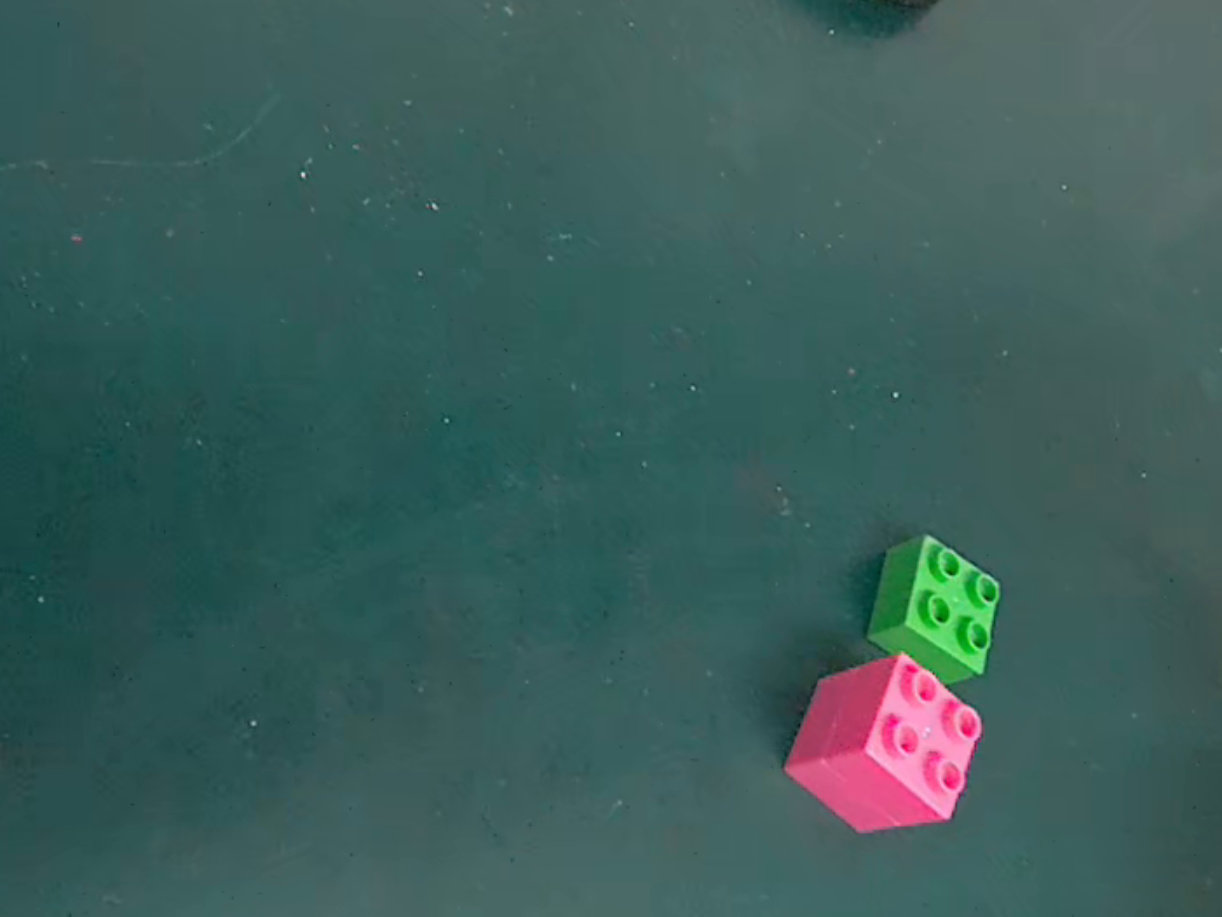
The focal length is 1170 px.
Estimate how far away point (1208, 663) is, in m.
0.429
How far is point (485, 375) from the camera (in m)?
0.333
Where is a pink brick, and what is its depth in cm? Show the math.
Position in the image: (886, 741)
Endpoints: (853, 827), (920, 666)
Span in pixels = sqrt((920 - 853)^2 + (827 - 666)^2) = 174 px
True span: about 4.9 cm
Distance from the camera = focal length * true span / span in pixels = 1170 * 4.9 / 174 = 32.9 cm
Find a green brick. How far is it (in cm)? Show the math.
Position in the image: (935, 604)
Endpoints: (879, 578), (990, 639)
Span in pixels = sqrt((990 - 879)^2 + (639 - 578)^2) = 127 px
True span: about 3.7 cm
Distance from the camera = focal length * true span / span in pixels = 1170 * 3.7 / 127 = 34.1 cm
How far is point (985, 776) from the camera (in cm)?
36.7
